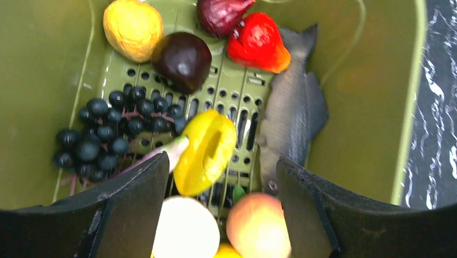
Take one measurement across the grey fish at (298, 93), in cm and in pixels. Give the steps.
True size ≈ 20.4 cm
Edge pixels: (273, 195), (316, 24)
Size in pixels = √((316 − 273)² + (195 − 24)²) = 176 px
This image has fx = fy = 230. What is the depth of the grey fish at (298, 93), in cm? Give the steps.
Depth = focal length × true size ÷ size in pixels = 230 × 20.4 ÷ 176 = 26.7 cm
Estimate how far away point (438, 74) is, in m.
0.386
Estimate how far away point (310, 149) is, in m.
0.270
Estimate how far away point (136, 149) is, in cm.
27.7
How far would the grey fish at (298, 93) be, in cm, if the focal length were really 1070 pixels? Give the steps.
Depth = focal length × true size ÷ size in pixels = 1070 × 20.4 ÷ 176 = 124.0 cm
